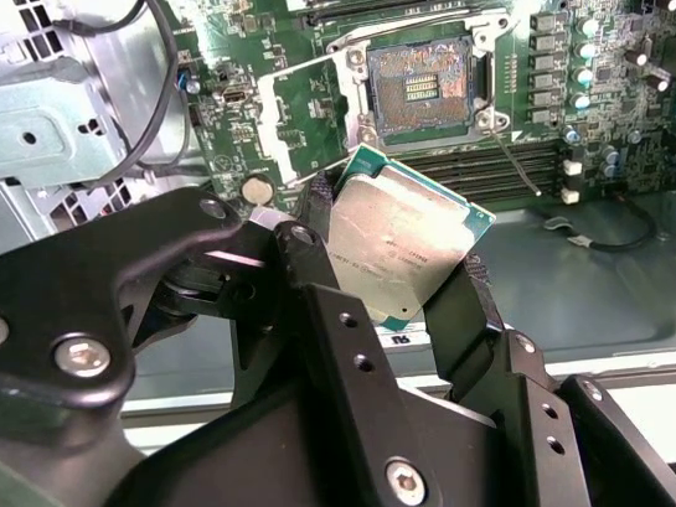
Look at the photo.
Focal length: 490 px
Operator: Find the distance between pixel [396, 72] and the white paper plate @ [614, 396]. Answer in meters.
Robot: This photo doesn't show any white paper plate.
Operator: What's the distance to the coin cell battery from the camera position? Answer in meters.
Robot: It's about 0.329 meters away.
Operator: I want to know how far pixel [532, 176] is from pixel [561, 472]. Answer in meters.
Robot: My estimate is 0.266 meters.
